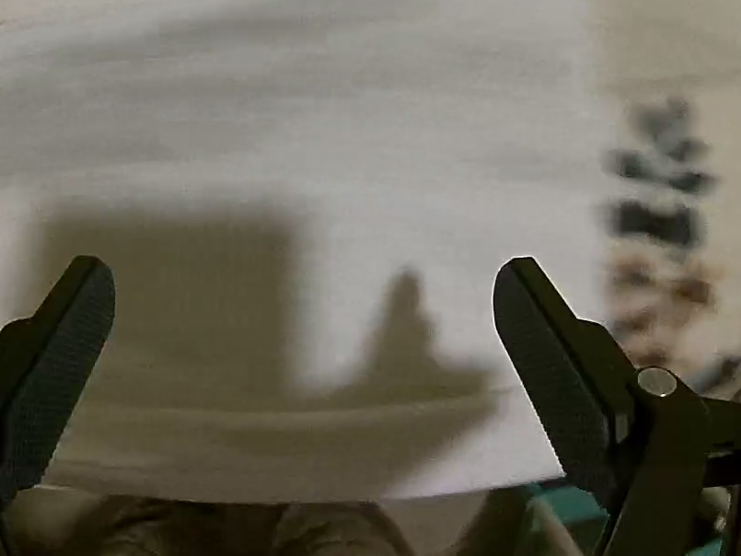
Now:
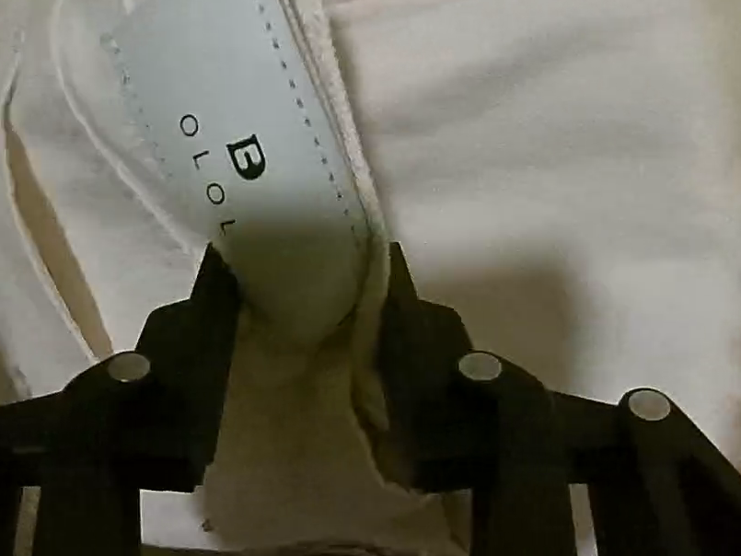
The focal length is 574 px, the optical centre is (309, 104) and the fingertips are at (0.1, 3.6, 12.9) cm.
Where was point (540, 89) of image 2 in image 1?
[409, 8]
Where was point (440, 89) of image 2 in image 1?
out of view
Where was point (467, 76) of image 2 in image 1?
out of view
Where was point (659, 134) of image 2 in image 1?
[522, 63]
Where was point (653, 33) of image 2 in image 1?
out of view
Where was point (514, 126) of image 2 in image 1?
[377, 41]
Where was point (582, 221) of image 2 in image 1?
[433, 140]
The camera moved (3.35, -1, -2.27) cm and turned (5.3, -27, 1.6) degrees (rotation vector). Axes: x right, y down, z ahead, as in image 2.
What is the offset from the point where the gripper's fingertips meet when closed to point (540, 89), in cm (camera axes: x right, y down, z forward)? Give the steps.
In image 1: (409, 8)
Lens distortion: small
With the camera's turn undone = (409, 8) rotated by (-5.3, 27, -1.6) degrees = (733, 40)
Disparity in x = 733 - 540 = 193 px
Pixels from centre = 733 - 309 = 424 px
Depth = (focal length * move right - pixels from centre * move ahead) / disparity = (574 * 3.35 - 424 * (-2.27)) / 193 = (1922.9 - (-962.48)) / 193 = 2885.38 / 193 = 15.0 cm
Right of the camera ~ 6.4 cm
Down from the camera ~ -0.4 cm
From the fingertips = (right, down, depth) - fingertips = (6.4, -0.4, 15.0) - (0.1, 3.6, 12.9) = (6.3, -4.0, 2.1) cm
Is that point where the fingertips would close? no
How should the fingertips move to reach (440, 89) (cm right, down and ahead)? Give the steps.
In image 1: out of view, so can't triangulate
Estimated depth ~ 16.4 cm
Right of the camera = (x - centre x) * depth / focal length = (440 - 309) * 16.4 / 574 = 3.7 cm
Down from the camera = (y - centre y) * depth / focal length = (89 - 104) * 16.4 / 574 = -0.4 cm
From the fingertips = (right, down, depth) - fingertips = (3.7, -0.4, 16.4) - (0.1, 3.6, 12.9) = (3.6, -4.0, 3.5) cm
Is that point where the fingertips would close? no
